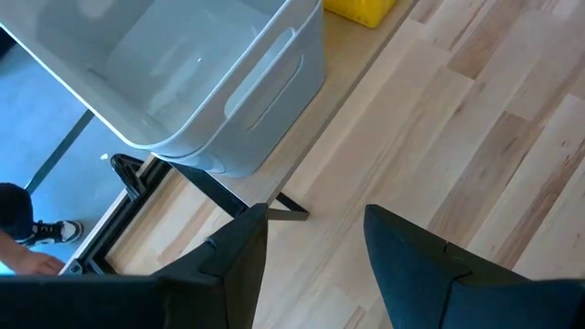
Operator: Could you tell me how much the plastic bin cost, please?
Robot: I can't tell from the photo.
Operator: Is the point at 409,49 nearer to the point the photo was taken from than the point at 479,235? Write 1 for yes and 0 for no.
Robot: 0
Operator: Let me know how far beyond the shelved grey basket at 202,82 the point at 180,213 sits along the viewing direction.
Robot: 6in.
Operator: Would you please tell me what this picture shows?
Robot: A tilted view past two dark gripper fingers shows a grey plastic bin on a wooden shelf, part of a yellow object, a wood-plank surface and, at the left edge, part of a person.
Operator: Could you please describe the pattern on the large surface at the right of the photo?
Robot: It has a wood-grain pattern of planks in varying light and darker brown tones.
